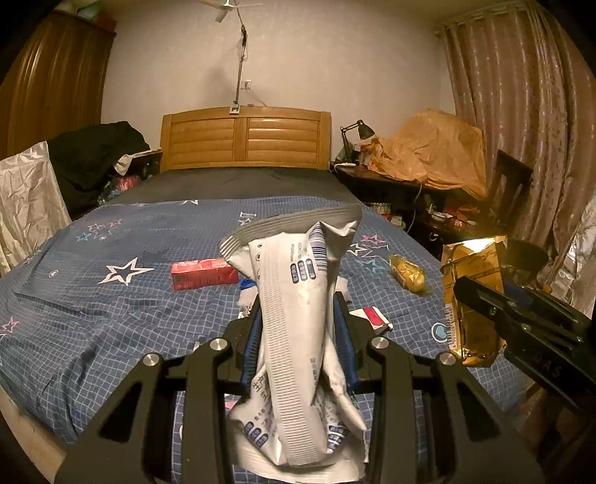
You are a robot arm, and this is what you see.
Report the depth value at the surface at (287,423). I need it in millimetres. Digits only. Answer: 65
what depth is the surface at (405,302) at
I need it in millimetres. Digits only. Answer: 370
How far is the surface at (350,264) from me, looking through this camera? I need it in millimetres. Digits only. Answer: 500
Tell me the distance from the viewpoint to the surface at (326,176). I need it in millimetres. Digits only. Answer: 1618
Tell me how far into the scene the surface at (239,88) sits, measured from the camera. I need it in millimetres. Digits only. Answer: 1529
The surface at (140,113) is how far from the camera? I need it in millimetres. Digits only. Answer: 1443
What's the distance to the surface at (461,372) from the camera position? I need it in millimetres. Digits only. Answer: 56
